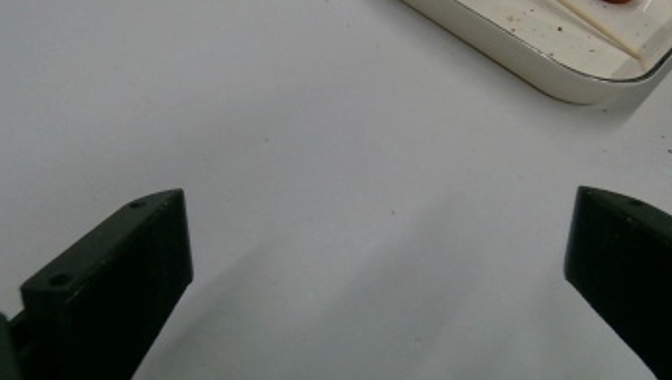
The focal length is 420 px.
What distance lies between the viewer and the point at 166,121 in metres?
0.147

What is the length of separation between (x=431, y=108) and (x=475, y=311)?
3.17 inches

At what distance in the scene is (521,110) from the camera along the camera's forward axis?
0.170 metres

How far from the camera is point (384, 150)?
15.0 cm

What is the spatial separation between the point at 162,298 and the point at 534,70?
0.529 ft

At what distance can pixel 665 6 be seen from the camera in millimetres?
225

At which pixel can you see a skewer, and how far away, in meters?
(567, 4), 0.212 meters

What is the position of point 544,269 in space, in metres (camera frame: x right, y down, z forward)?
(0.065, 0.025, 0.130)

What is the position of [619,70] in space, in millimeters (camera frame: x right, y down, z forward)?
(129, -55, 188)

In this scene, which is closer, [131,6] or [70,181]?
[70,181]

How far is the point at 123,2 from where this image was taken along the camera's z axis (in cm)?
18.2

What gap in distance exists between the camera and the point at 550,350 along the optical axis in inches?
4.58

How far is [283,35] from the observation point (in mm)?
180

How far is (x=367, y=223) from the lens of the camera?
133 millimetres

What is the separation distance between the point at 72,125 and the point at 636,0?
0.281 meters

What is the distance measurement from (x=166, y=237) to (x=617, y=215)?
0.277ft

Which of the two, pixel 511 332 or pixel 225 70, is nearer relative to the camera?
pixel 511 332

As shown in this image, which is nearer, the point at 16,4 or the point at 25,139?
the point at 25,139
